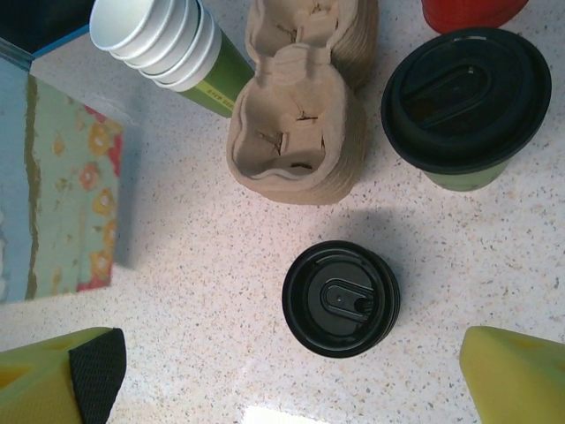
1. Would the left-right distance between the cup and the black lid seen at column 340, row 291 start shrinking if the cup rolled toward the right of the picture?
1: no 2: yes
2
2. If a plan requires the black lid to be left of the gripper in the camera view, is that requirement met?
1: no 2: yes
1
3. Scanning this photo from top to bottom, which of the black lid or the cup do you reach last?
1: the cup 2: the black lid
2
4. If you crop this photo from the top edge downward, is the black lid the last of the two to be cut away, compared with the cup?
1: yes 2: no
1
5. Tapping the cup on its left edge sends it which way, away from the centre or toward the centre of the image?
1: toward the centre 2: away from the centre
1
